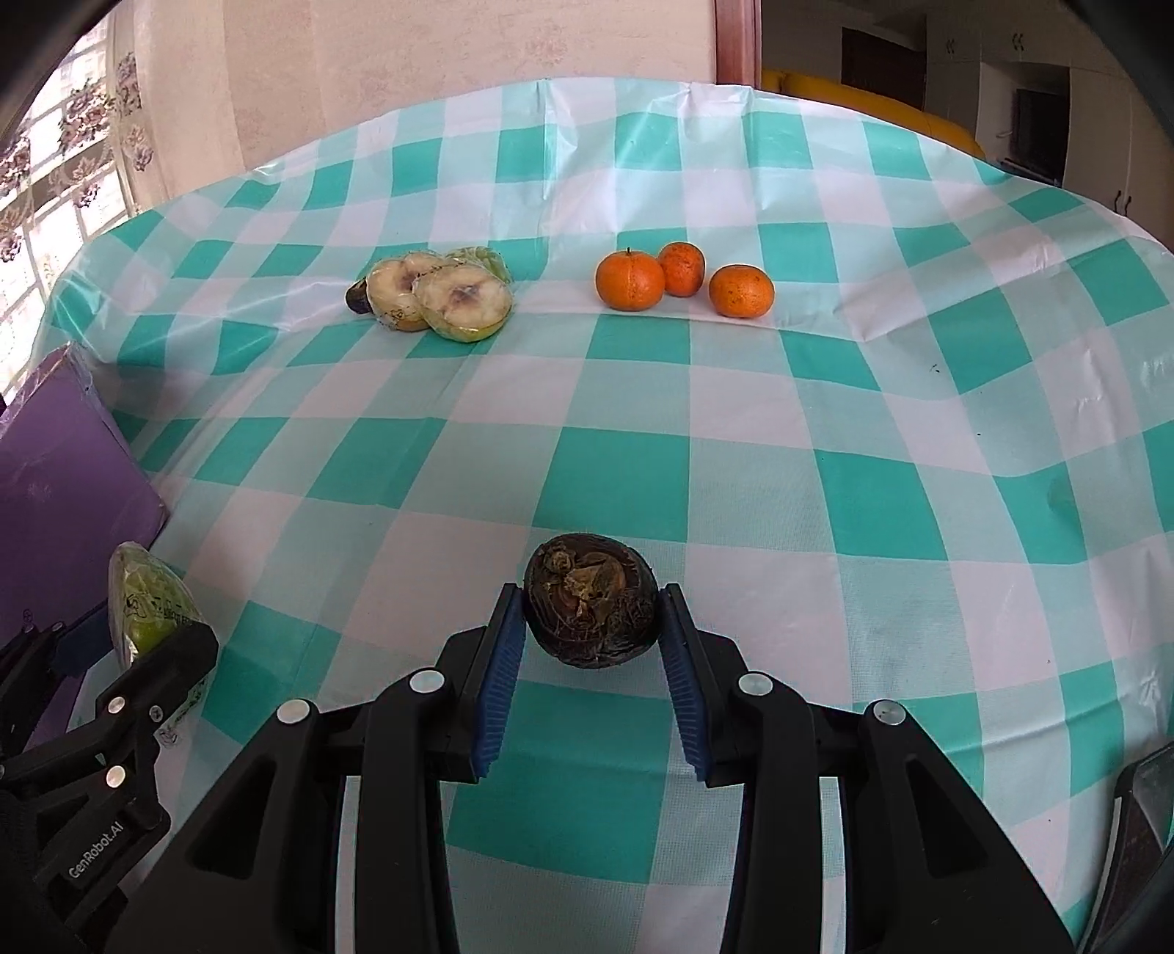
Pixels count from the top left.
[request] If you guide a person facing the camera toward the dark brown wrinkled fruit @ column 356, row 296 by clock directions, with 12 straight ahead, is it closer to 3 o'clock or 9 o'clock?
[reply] 3 o'clock
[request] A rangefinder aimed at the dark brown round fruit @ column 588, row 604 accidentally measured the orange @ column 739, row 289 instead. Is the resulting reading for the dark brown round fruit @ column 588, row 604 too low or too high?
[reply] too high
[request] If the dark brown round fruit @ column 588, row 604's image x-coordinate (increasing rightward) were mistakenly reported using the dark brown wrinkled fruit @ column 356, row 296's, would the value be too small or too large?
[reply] too small
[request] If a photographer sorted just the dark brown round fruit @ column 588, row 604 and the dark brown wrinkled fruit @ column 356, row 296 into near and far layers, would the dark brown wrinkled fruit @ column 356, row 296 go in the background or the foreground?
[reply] the background
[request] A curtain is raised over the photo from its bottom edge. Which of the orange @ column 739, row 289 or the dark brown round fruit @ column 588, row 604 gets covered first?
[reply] the dark brown round fruit
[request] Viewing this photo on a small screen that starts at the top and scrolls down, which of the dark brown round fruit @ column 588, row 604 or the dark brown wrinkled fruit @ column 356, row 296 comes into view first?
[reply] the dark brown wrinkled fruit
